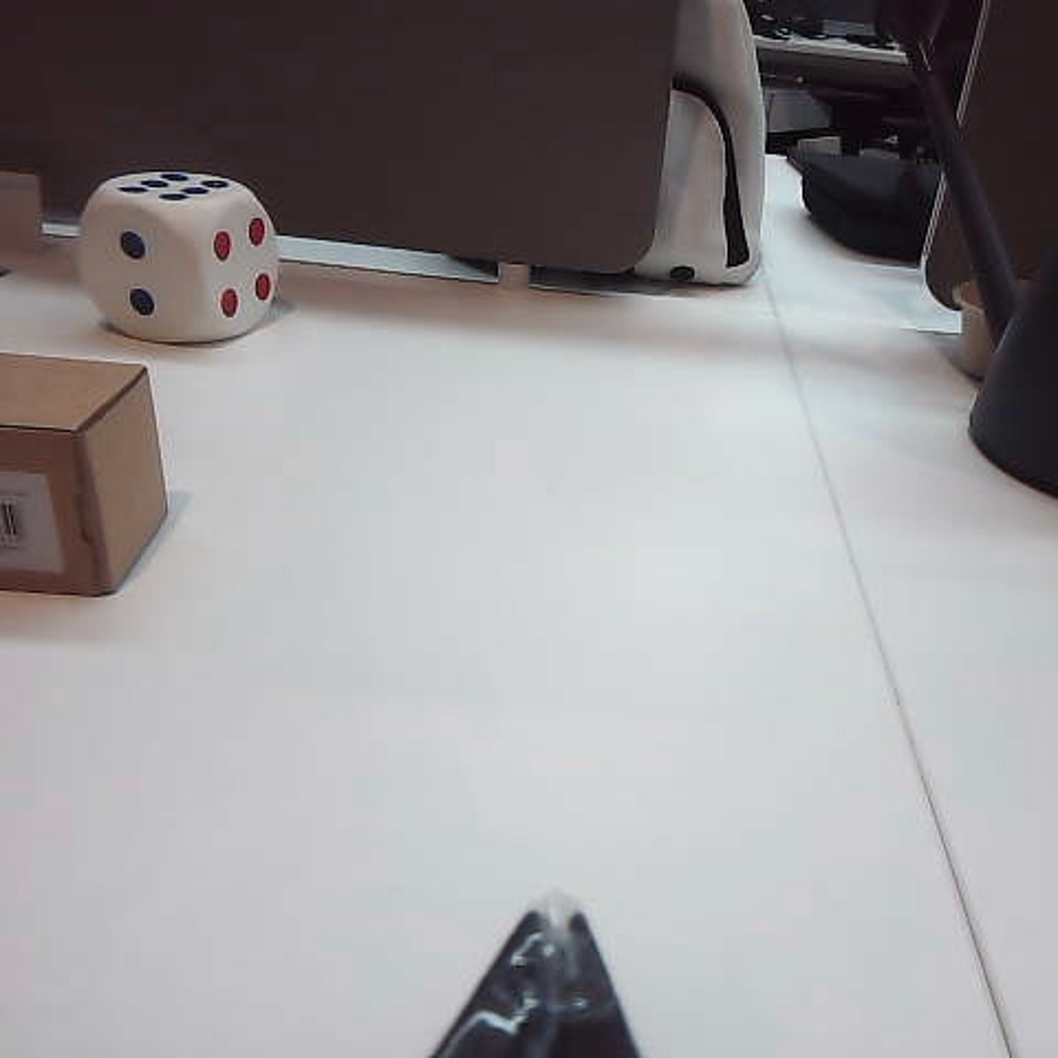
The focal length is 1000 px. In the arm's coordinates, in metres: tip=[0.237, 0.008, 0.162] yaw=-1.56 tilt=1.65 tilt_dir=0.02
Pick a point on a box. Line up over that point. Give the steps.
Box: pixel (40, 474)
Spot straight below the gripper: below the picture
Error right in the picture ≈ -0.199 m
Error up in the picture ≈ 0.249 m
Picture right, in the arm's axes = (cos(yaw), sin(yaw)) = (cos(-1.56), sin(-1.56)) = (0.011, -1.000)
Picture up, in the arm's axes = (-sin(yaw), cos(yaw)) = (1.000, 0.011)
Move = error right * picture right + error up * picture up = -0.199 * (0.011, -1.000) + 0.249 * (1.000, 0.011) = (0.247, 0.202) m
New position = tip + move = (0.237, 0.008) + (0.247, 0.202) = (0.484, 0.210) m
Length of the move = sqrt(0.247^2 + 0.202^2) = 0.319 m
Lined up before the move (within 0.02 m)? 0.319 >= 0.02, so no
